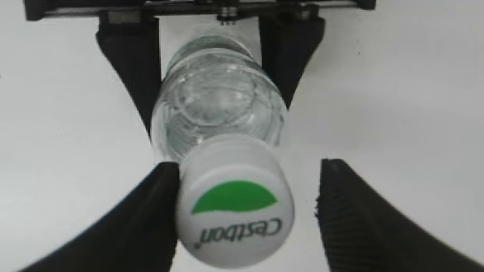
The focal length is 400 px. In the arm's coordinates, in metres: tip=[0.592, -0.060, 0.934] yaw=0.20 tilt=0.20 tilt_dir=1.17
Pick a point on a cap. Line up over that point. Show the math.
Cap: pixel (232, 199)
Spot straight below the gripper: (251, 192)
Offset right in the picture ≈ -0.006 m
Offset up in the picture ≈ 0.003 m
Picture right, in the arm's axes = (cos(yaw), sin(yaw)) = (cos(0.20), sin(0.20)) = (0.980, 0.199)
Picture up, in the arm's axes = (-sin(yaw), cos(yaw)) = (-0.199, 0.980)
Move = offset right * picture right + offset up * picture up = -0.006 * (0.980, 0.199) + 0.003 * (-0.199, 0.980) = (-0.006, 0.002) m
New position = tip + move = (0.592, -0.060) + (-0.006, 0.002) = (0.586, -0.058) m
Length of the move = sqrt((-0.006)^2 + 0.002^2) = 0.006 m
Lined up before moving (within 0.02 m)? 0.006 < 0.02, so yes
